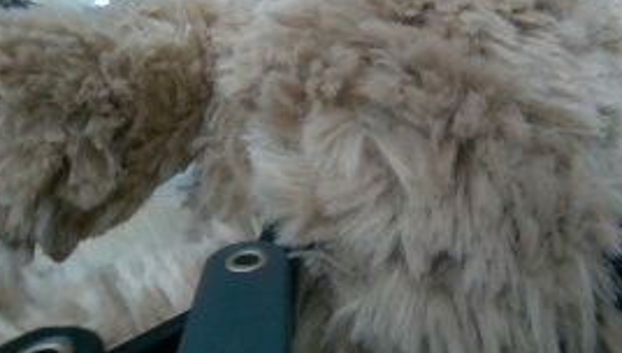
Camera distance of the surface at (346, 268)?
7.0cm
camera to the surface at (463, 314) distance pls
6.5cm
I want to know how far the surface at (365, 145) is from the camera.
7.1cm
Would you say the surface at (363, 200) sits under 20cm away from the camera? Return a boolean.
True
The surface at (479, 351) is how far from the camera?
6.4cm
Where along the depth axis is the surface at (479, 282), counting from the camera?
6.5cm
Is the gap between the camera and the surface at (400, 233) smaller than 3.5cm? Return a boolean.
False
